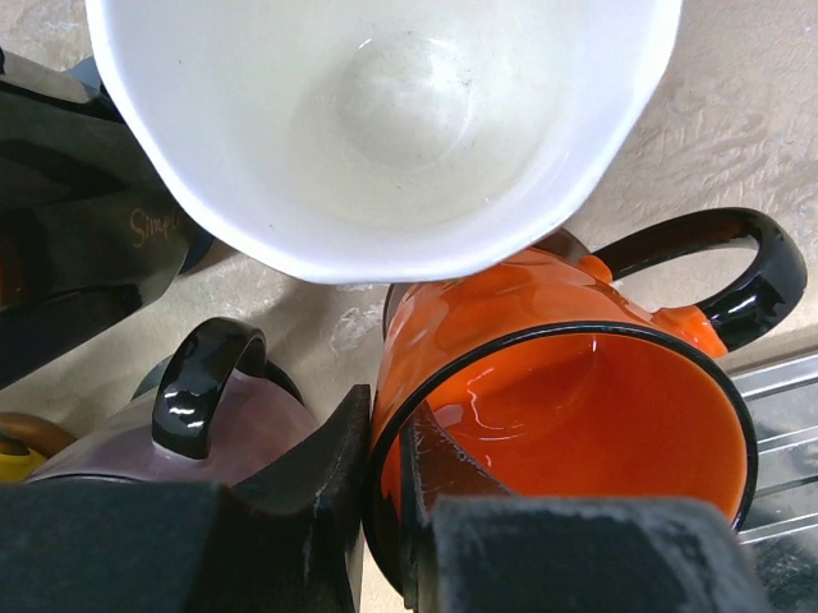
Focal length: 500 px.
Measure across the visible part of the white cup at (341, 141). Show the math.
Actual size ≈ 7.1 cm
Opposite edges: (139, 141), (623, 141)
Size in pixels = 623 − 139 = 484 px
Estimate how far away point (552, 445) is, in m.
0.167
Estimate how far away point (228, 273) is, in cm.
19.9
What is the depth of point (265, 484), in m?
0.075
